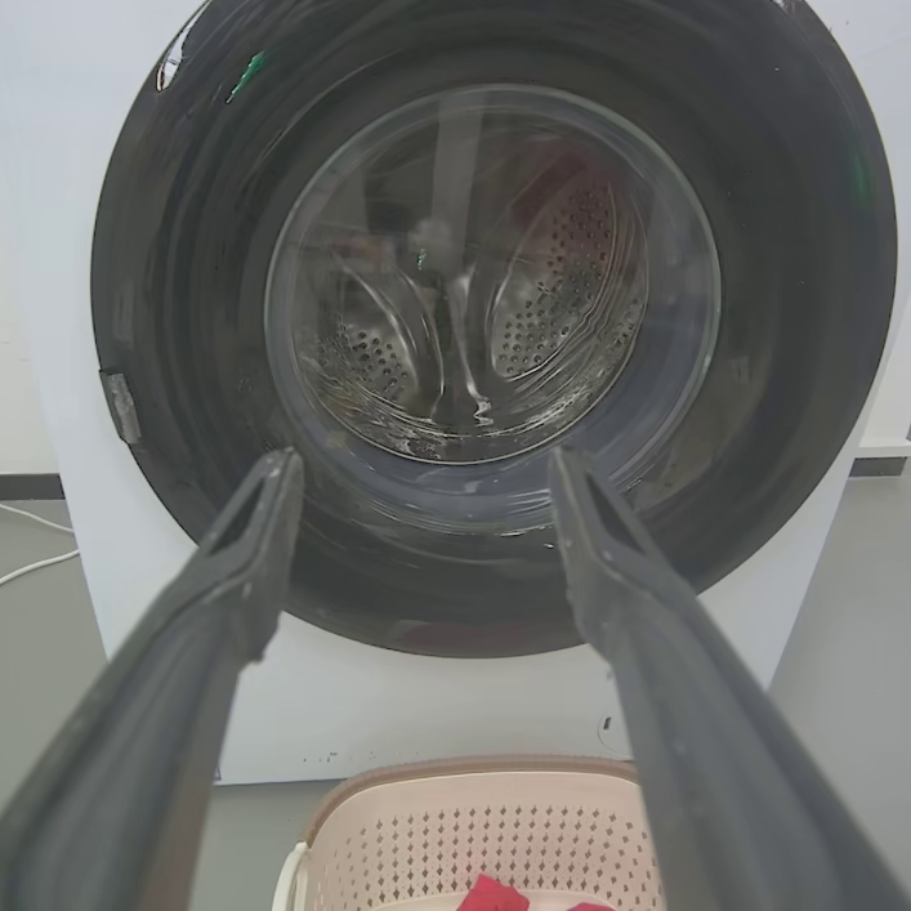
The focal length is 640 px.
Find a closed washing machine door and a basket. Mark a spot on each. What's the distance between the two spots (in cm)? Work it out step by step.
Closed washing machine door: at (778, 280), depth ≈ 39.1 cm
Basket: at (442, 821), depth ≈ 52.3 cm
Difference in the image plane ≈ 46.7 cm
Depth difference = 52.3 − 39.1 = 13.2 cm
Straight-line distance = √(difference in the image plane² + depth difference²) = √(46.7² + 13.2²) = 48.5 cm
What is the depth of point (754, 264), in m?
0.392
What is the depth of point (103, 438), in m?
0.437
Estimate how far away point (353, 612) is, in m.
0.472
